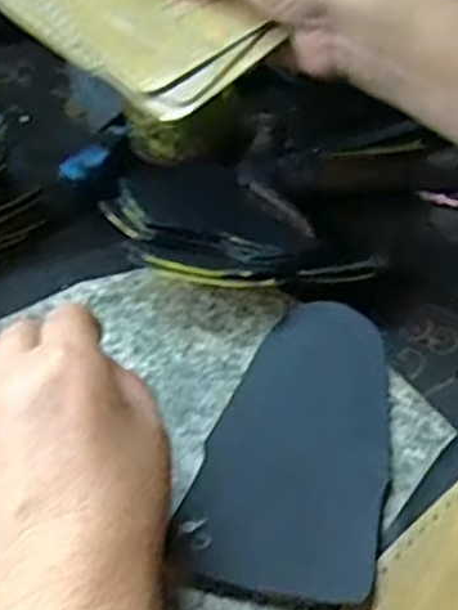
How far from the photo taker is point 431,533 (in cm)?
32.2

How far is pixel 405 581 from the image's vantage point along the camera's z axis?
311 mm

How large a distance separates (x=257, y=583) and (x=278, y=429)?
6.9cm

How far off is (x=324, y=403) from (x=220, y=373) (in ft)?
0.177

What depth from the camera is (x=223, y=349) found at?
0.400 meters

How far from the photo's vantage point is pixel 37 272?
1.583 feet

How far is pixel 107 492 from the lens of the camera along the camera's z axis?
26.8 cm

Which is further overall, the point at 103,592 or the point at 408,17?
the point at 408,17

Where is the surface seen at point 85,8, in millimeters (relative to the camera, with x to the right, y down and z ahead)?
(-71, -146, 389)

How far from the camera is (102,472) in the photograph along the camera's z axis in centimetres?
27.0

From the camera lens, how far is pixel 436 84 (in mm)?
342

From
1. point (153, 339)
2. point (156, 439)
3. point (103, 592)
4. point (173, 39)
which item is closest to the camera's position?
point (103, 592)

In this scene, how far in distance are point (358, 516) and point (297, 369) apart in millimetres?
76

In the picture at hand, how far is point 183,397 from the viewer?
1.258 feet

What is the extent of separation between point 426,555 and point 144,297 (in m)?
0.195

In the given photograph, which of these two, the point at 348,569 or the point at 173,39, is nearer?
the point at 348,569

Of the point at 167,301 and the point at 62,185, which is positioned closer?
the point at 167,301

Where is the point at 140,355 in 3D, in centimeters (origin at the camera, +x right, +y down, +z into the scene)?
(-4.2, 2.4, 40.1)

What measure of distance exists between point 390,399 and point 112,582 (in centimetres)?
16.4

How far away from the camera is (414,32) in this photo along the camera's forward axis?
0.334 metres

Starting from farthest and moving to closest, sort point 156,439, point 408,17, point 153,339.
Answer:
point 153,339
point 408,17
point 156,439

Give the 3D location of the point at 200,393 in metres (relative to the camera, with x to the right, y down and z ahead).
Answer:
(-0.013, 0.041, 0.384)

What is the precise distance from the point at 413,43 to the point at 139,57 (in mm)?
125
